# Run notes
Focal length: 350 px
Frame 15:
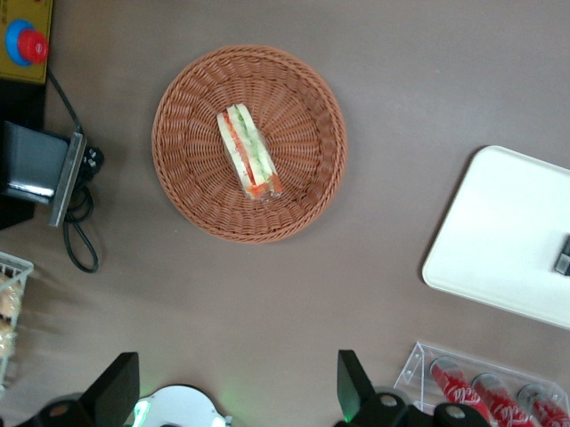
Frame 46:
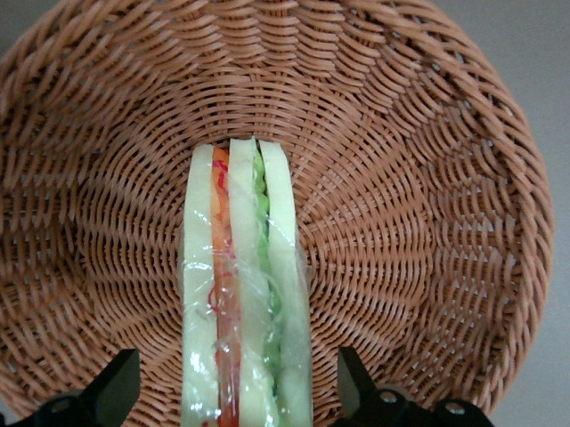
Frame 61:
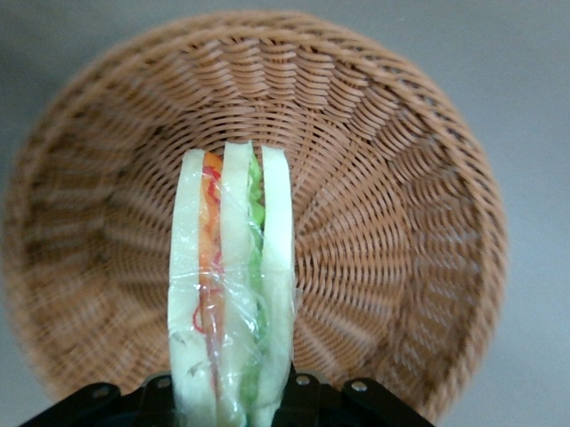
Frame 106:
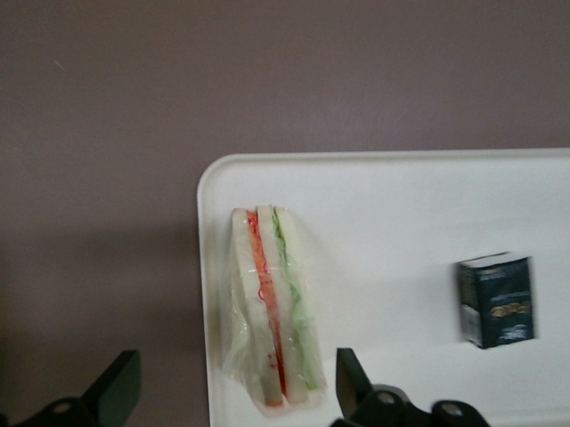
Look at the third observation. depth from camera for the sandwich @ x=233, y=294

Roughly 4.7 inches

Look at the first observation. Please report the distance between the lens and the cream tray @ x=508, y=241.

Roughly 24.0 inches

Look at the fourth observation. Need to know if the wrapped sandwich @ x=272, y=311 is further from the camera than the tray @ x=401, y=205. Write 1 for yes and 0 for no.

0

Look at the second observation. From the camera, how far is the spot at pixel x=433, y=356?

Roughly 8.1 inches

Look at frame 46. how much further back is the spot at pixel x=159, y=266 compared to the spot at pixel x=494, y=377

Roughly 1.3 inches

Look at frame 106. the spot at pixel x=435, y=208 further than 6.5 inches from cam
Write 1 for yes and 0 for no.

1

